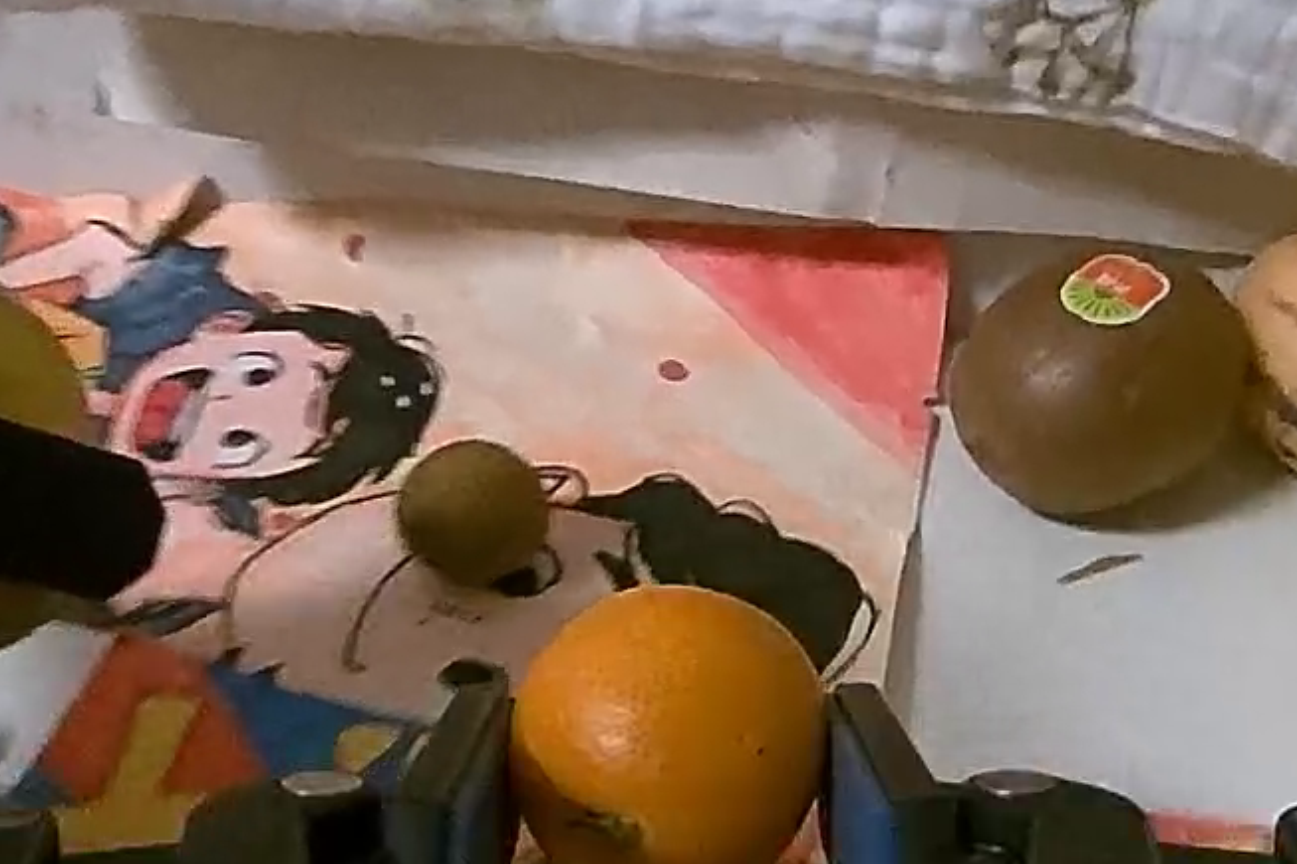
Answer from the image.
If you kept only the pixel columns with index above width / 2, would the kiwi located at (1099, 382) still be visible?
yes
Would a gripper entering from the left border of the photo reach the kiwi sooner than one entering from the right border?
no
